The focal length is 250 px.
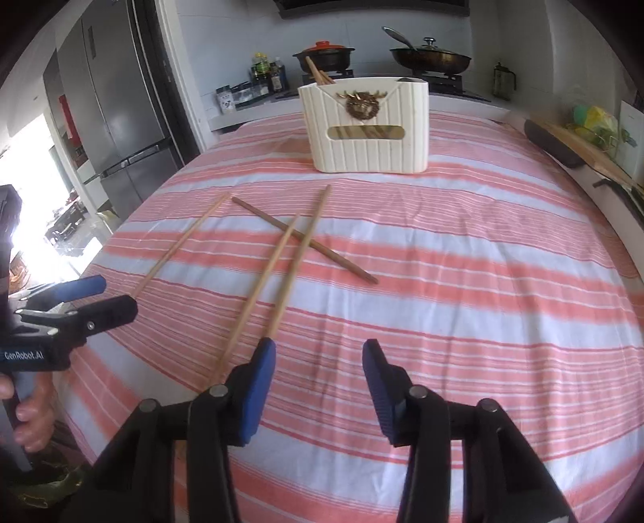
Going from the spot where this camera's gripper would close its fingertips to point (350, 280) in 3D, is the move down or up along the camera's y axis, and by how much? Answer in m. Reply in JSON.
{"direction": "up", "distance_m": 0.035}

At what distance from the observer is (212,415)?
6.2 centimetres

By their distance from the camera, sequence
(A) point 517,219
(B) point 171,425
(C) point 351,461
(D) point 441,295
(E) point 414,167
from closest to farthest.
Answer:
(B) point 171,425 → (C) point 351,461 → (D) point 441,295 → (A) point 517,219 → (E) point 414,167

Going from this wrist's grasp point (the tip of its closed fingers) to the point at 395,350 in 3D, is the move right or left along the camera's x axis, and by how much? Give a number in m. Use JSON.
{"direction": "right", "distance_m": 0.048}

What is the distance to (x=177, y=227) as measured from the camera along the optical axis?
0.301m

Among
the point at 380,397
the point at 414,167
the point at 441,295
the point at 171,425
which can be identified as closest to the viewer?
the point at 171,425

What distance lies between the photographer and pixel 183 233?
0.935ft

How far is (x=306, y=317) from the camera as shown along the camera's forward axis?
175 mm

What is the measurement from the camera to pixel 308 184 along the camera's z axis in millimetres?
306

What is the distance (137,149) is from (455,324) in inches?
52.01

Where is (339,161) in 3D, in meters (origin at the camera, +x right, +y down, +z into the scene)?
(0.029, -0.158, 0.306)

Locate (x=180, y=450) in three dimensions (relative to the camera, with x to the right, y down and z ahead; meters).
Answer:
(-0.089, 0.111, 0.112)

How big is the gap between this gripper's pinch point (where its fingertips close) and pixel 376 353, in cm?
3.8

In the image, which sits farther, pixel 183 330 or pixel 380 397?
pixel 183 330

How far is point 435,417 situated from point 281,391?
0.102 meters

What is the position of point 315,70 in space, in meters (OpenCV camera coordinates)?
(-0.004, -0.341, 0.299)

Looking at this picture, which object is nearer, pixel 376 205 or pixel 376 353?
pixel 376 353

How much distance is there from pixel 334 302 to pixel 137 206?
1498 mm

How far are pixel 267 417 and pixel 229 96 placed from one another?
1.014 m

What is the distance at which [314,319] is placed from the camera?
0.566 ft

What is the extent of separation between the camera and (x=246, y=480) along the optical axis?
102 millimetres

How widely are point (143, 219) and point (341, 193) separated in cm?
34.8

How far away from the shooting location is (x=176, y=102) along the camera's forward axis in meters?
0.612

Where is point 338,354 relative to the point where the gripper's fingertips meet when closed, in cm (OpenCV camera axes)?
(1.2, 1.2, 2.3)

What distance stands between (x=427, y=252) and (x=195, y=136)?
913 millimetres

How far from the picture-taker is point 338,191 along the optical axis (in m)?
0.281

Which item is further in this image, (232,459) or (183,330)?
(183,330)
